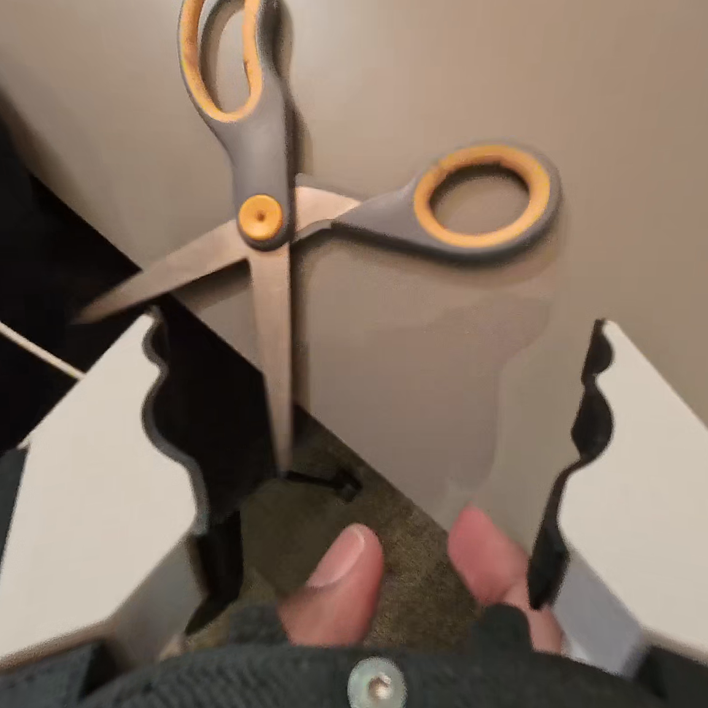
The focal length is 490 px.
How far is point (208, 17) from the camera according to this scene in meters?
0.207

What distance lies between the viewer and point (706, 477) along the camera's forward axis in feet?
0.248

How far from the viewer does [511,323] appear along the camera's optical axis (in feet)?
0.572

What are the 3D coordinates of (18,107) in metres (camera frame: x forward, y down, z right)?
(0.230, -0.111, -0.148)

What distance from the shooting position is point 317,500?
1144 mm

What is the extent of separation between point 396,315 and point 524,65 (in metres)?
0.101

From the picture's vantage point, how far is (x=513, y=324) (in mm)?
174

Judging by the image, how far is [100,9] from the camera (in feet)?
0.721

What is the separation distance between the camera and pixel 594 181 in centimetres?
16.8

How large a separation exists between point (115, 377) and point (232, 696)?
2.77 inches

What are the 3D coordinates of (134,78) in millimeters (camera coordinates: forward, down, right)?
(215, -117, -92)

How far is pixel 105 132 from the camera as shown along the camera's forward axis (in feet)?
0.715

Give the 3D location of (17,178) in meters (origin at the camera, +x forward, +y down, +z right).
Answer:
(0.207, -0.071, -0.134)

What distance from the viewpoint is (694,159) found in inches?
6.31
